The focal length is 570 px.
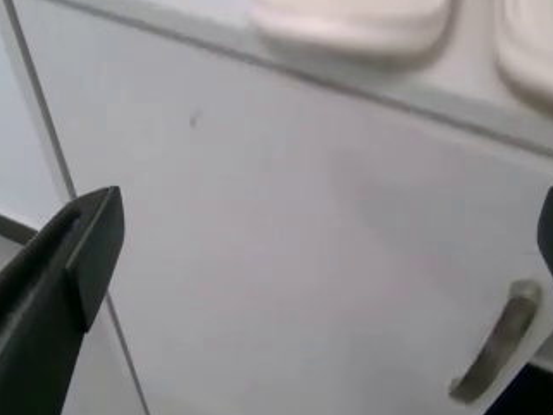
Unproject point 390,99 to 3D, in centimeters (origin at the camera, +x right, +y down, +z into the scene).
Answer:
(4.4, -4.2, 21.9)

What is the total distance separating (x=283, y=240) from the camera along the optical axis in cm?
29.9

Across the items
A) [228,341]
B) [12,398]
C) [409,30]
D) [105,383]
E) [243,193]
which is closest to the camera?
[12,398]

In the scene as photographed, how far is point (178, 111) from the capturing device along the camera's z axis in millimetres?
267

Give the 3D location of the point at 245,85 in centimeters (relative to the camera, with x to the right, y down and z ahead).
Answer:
(-1.3, -5.2, 24.1)

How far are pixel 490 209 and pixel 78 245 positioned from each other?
0.18 m

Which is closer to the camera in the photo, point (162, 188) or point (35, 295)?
point (35, 295)

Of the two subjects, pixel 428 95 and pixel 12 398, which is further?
pixel 428 95

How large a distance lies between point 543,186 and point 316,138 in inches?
3.71

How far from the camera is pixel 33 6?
0.26m

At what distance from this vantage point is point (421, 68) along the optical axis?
215 millimetres

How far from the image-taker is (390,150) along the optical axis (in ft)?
0.77

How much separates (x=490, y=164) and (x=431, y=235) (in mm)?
49

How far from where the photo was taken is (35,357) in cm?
8.7

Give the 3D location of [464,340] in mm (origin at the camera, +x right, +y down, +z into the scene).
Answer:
(100, 71, 293)

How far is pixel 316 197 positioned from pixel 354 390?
6.72 inches

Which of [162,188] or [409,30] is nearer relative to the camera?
[409,30]

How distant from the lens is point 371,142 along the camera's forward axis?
0.769ft

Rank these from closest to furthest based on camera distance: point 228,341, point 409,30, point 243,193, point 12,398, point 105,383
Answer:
point 12,398
point 409,30
point 243,193
point 228,341
point 105,383

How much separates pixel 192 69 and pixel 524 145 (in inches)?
5.51

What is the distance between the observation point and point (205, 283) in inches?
14.16

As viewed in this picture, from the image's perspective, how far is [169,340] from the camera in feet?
1.45

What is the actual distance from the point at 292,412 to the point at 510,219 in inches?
10.82
